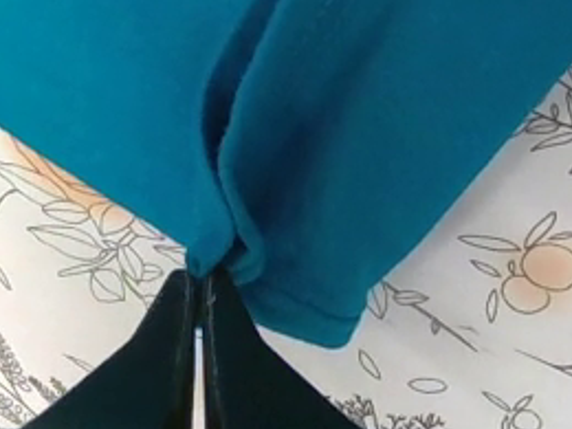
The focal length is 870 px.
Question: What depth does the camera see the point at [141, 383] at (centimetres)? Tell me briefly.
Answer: Around 9.3 centimeters.

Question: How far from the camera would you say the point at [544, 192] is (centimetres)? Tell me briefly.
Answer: Depth: 15.2 centimeters.

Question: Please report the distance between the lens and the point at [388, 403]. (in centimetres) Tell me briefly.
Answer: Approximately 18.5 centimeters.

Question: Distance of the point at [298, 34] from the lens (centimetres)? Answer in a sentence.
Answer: The point at [298, 34] sits about 14.2 centimeters away.

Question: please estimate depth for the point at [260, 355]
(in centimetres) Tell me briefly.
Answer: Around 10.5 centimeters.

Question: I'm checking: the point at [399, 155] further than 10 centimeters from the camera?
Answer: yes

